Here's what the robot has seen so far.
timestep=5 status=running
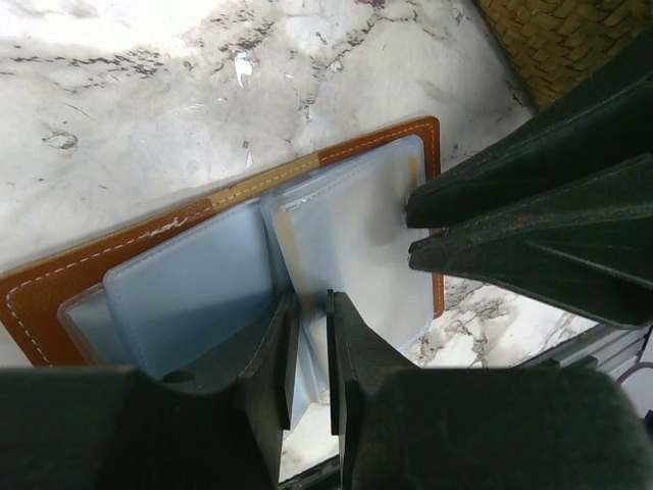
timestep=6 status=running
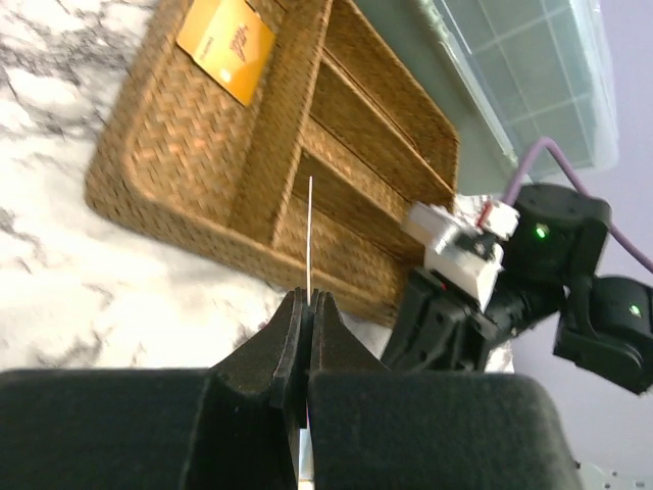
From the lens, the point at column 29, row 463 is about 0.029 m away.
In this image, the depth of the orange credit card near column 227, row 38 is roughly 0.312 m.
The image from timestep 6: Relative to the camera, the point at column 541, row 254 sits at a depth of 0.299 m.
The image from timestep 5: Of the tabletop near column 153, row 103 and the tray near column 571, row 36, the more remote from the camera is the tray.
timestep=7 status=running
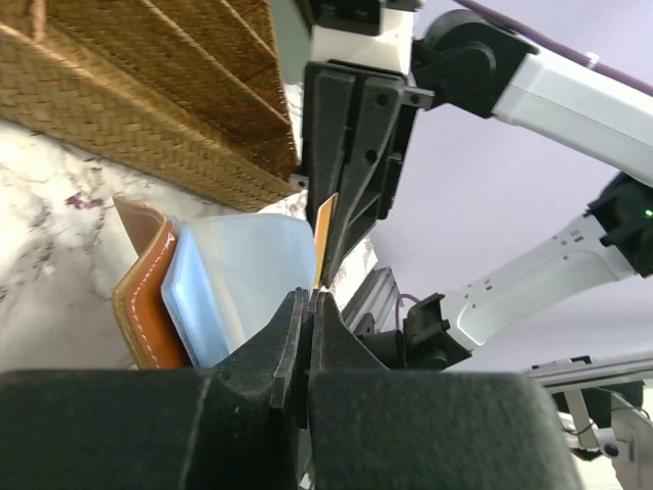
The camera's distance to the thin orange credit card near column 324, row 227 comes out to 0.236 m.
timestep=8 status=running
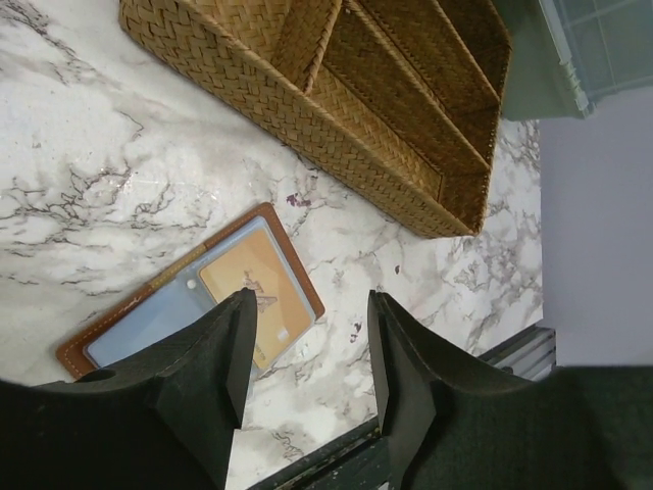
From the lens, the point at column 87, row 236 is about 0.214 m away.
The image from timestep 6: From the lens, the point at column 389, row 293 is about 0.456 m away.
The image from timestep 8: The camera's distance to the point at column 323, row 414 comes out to 0.340 m.
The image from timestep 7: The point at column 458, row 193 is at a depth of 0.759 m.
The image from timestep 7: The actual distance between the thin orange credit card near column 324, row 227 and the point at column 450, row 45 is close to 0.169 m.
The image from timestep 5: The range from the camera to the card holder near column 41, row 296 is 0.099 m.
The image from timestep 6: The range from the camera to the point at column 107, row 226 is 0.237 m.
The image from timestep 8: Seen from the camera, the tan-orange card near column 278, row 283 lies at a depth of 0.289 m.
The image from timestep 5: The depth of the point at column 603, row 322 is 0.134 m.
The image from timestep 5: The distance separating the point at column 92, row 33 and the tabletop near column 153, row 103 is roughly 0.020 m.
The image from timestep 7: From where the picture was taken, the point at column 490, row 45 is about 0.284 m away.
